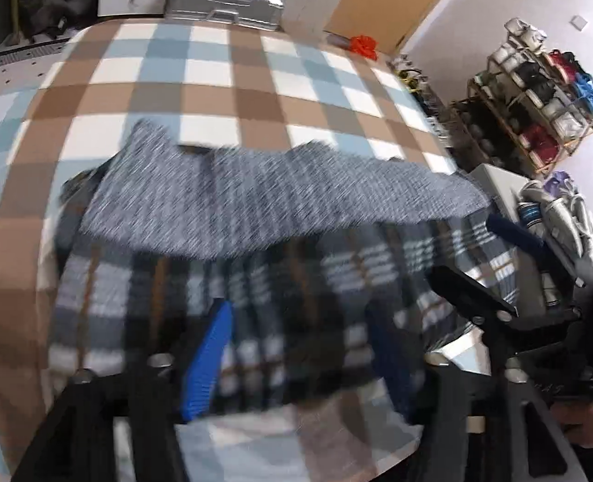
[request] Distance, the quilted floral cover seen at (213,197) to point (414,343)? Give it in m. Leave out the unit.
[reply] Not in view
[request] Give a pixel on the checked bed cover, and its distance along the optical axis in m.
[reply] (215,75), 0.303 m
[request] Depth estimate for point (289,447), please. Give it in m. Leave out the unit.
[reply] 0.169
[request] Can you tell how far point (457,350) is from the camera? Give it in m. Leave out the unit.
[reply] 0.266
